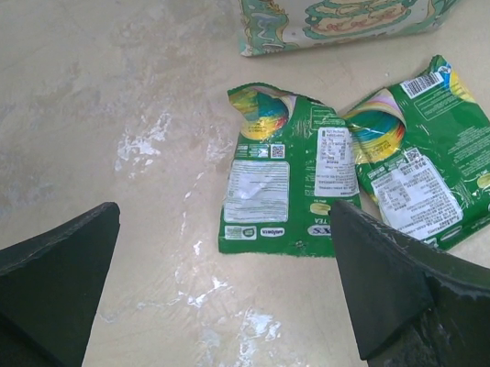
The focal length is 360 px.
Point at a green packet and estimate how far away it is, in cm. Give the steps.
Position in the image: (292, 167)
Opposite edges: (286, 253), (297, 95)
Apparent span = sqrt((297 - 286)^2 + (253 - 95)^2) = 158 px
Real span ≈ 14.6 cm
Depth = focal length * real span / apparent span = 360 * 14.6 / 158 = 33.3 cm
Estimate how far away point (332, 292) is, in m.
0.328
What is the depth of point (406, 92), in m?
0.329
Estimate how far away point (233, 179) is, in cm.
32.1
